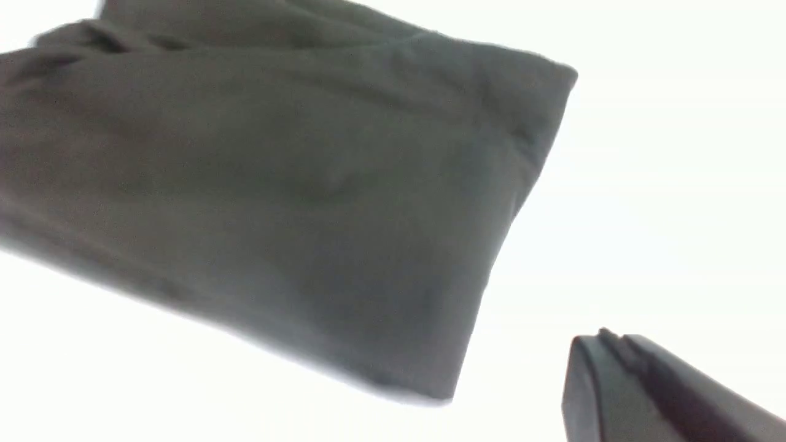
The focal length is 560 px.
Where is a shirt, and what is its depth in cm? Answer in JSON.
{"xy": [277, 184], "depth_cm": 31.9}
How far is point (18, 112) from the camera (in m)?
0.351
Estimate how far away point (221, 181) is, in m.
0.322
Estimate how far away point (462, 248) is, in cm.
30.1
